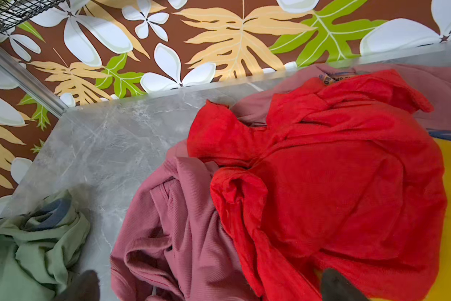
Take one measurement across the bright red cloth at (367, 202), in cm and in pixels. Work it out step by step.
Real size ≈ 20.3 cm
Edge pixels: (228, 233), (443, 186)
Size in the image = √((443 − 228)² + (233 − 186)²) = 220 px
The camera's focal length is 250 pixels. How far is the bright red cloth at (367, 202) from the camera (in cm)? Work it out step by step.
Depth = focal length × real size ÷ size in the image = 250 × 20.3 ÷ 220 = 23.1 cm
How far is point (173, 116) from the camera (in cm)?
54.8
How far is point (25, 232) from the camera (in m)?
0.41
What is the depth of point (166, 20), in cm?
48.8
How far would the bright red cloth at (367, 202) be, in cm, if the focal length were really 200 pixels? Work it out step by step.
Depth = focal length × real size ÷ size in the image = 200 × 20.3 ÷ 220 = 18.5 cm
